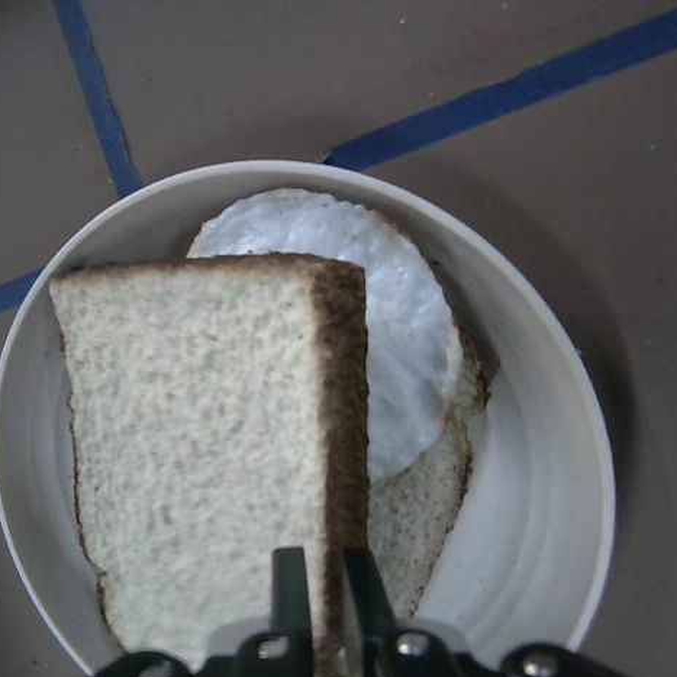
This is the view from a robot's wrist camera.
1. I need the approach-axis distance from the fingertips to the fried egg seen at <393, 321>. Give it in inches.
1.3in.
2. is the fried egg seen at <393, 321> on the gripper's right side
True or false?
true
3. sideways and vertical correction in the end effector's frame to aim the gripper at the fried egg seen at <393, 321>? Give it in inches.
Right: 0.9in, up: 2.5in.
